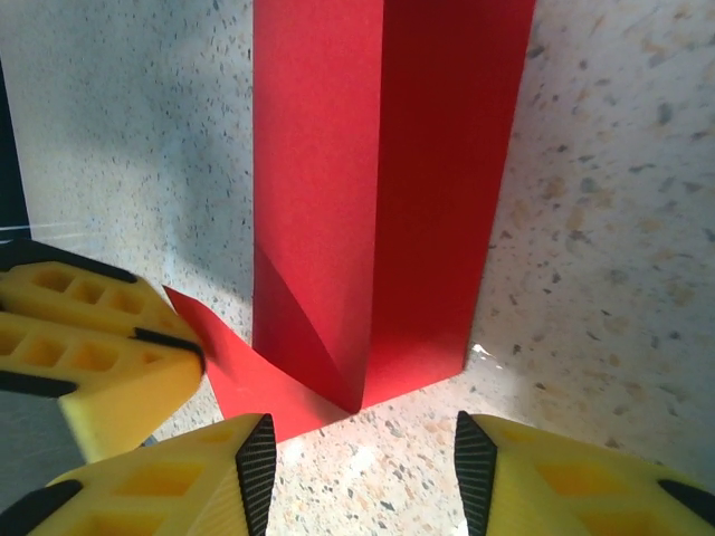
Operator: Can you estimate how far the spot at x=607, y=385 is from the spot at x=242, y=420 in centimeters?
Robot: approx. 7.1 centimetres
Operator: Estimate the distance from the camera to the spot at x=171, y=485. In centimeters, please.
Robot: approx. 7.1 centimetres
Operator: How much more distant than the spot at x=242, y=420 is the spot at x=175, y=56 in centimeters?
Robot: approx. 10.5 centimetres
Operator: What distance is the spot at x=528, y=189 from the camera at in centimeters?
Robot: approx. 8.9 centimetres
